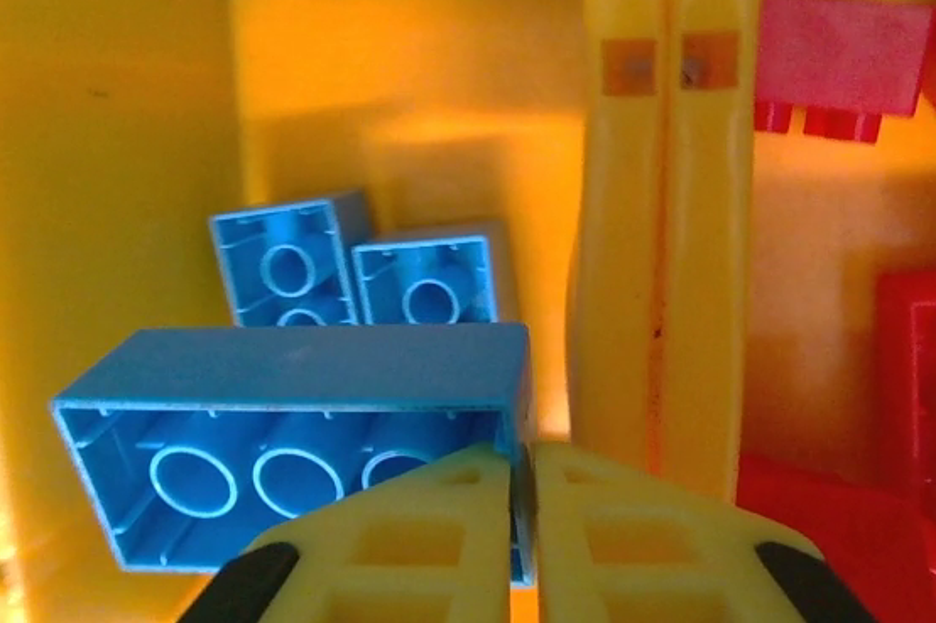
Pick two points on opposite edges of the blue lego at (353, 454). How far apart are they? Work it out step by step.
Actual span ≈ 6.3 cm
Opposite edges: (71, 454), (527, 454)
Span in pixels = 527 - 71 = 456 px
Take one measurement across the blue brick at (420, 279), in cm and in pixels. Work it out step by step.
Actual span ≈ 3.5 cm
Opposite edges: (359, 285), (509, 271)
Span in pixels = √((509 - 359)² + (285 - 271)²) = 151 px
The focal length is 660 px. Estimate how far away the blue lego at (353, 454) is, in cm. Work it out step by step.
Depth = focal length · actual span / span in pixels = 660 · 6.3 / 456 = 9.1 cm
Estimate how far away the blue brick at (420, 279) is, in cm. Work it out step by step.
Depth = focal length · actual span / span in pixels = 660 · 3.5 / 151 = 15.3 cm
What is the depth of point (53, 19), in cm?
12.0
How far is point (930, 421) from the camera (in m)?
0.14
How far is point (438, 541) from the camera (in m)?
0.07
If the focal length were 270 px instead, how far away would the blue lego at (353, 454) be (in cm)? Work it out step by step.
Depth = focal length · actual span / span in pixels = 270 · 6.3 / 456 = 3.7 cm
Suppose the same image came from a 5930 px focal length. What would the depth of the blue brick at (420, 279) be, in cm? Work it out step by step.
Depth = focal length · actual span / span in pixels = 5930 · 3.5 / 151 = 137.5 cm
